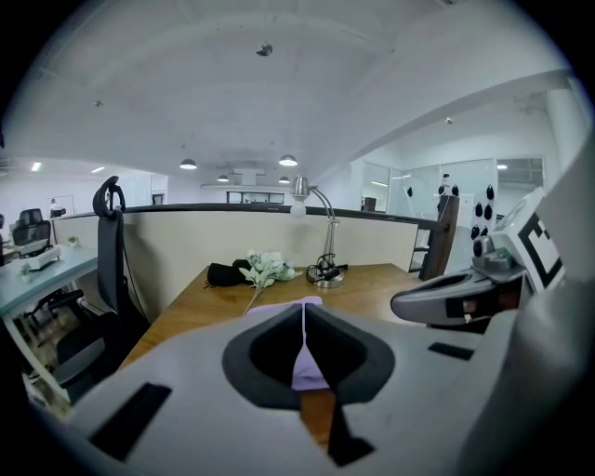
Along the camera's viewing axis, the spot at 306,272 is 608 mm out.
The z-distance from the camera to the spot at 404,122 is 1185 mm.
The spot at 372,142 has a depth from the camera of 1892 mm.
